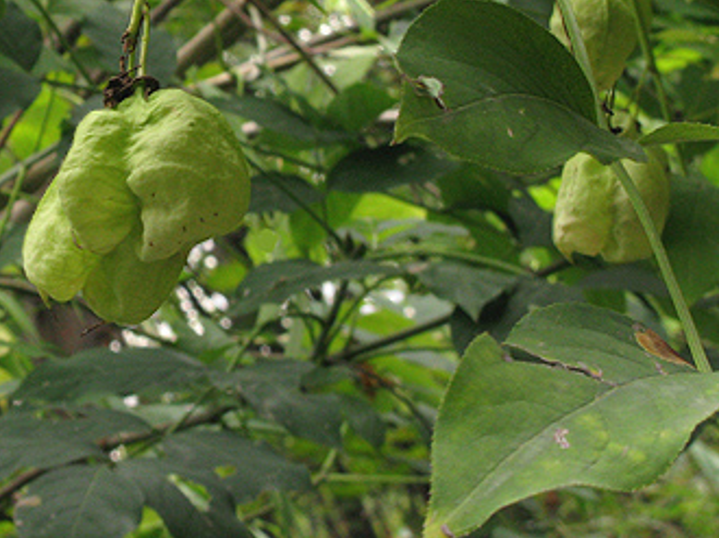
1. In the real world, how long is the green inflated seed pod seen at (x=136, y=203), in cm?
It measures roughly 4.5 cm.
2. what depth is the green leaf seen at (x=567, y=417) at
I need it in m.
Approximately 0.221 m.
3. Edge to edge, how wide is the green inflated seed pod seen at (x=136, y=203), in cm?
Maybe 2.8 cm.
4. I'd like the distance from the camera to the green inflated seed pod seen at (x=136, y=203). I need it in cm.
Around 26.2 cm.
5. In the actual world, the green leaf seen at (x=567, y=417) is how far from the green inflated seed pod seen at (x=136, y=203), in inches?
They're about 3.3 in apart.
